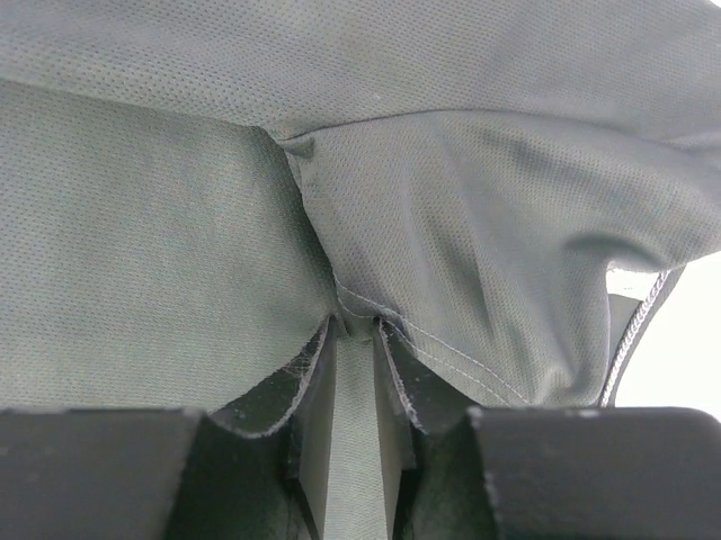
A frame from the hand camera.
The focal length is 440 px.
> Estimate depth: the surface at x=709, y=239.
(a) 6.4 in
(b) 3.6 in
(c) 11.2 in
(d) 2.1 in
(a)
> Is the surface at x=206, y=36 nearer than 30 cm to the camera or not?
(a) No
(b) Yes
(b)
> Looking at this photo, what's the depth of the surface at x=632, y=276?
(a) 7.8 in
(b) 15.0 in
(a)
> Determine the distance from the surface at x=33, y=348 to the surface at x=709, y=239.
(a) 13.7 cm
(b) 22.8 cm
(b)
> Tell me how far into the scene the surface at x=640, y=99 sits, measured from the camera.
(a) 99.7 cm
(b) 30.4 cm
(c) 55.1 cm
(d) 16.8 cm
(d)
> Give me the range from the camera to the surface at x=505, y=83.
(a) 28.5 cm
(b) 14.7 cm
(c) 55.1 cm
(b)
